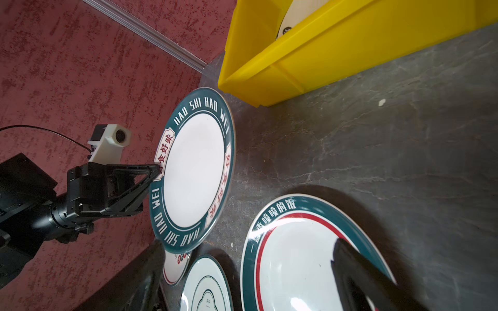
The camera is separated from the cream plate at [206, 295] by 31 centimetres.
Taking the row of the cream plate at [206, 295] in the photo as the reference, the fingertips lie above it.
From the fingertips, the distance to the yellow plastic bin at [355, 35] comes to 19 centimetres.
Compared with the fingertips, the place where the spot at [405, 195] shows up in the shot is higher.
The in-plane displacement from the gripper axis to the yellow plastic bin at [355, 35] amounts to 10 centimetres right and 11 centimetres up.
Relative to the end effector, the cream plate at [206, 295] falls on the left.
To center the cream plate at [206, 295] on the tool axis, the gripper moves 7 centimetres left and 27 centimetres down.
